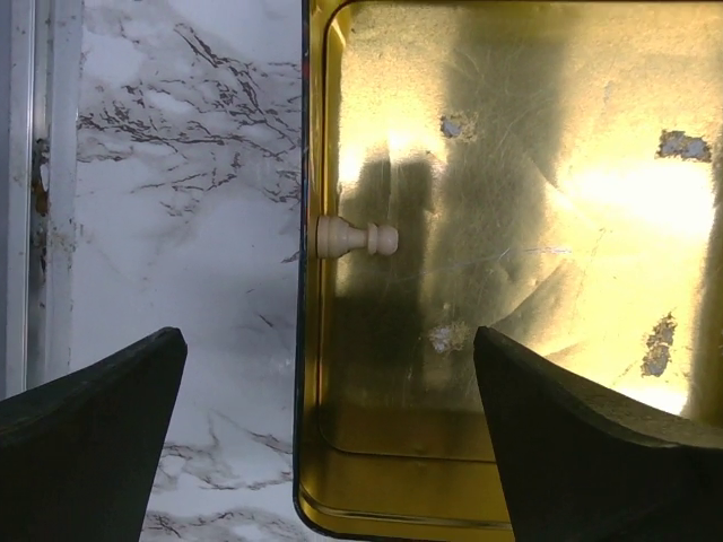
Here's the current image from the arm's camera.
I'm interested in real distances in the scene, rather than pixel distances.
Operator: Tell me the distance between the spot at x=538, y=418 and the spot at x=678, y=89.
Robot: Approx. 5.4 inches.
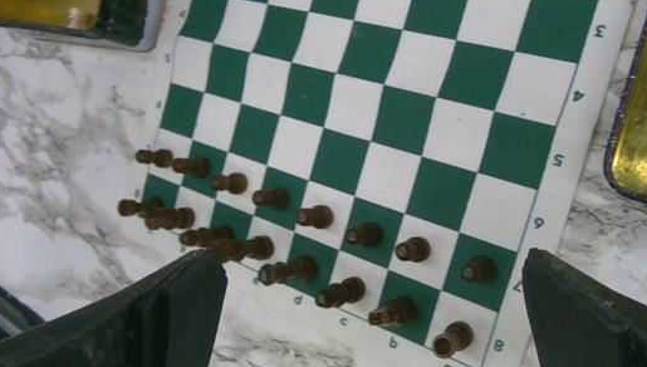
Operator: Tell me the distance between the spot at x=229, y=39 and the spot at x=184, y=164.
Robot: Approx. 3.9 inches.
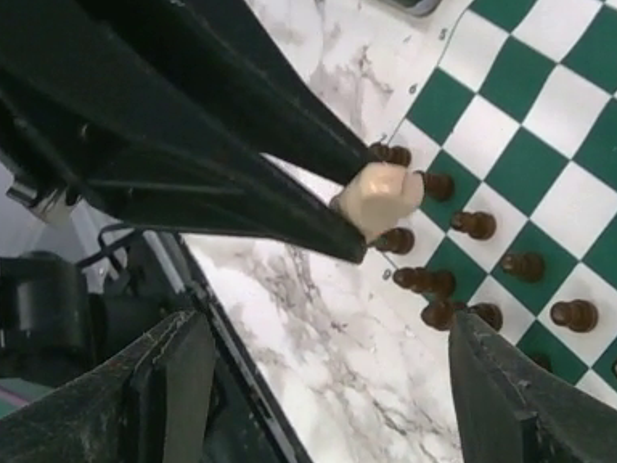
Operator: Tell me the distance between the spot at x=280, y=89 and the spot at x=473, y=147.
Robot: Approx. 9.2 inches.
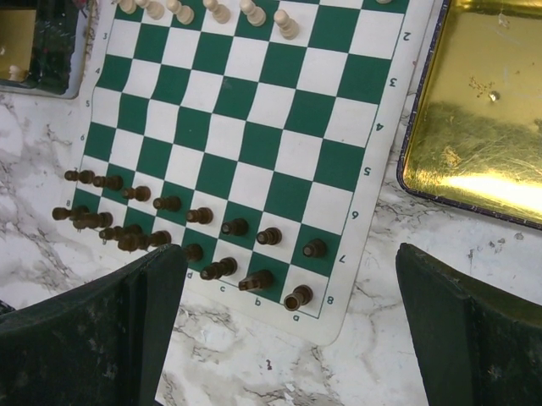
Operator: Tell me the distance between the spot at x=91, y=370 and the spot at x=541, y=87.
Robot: Approx. 12.0 inches.
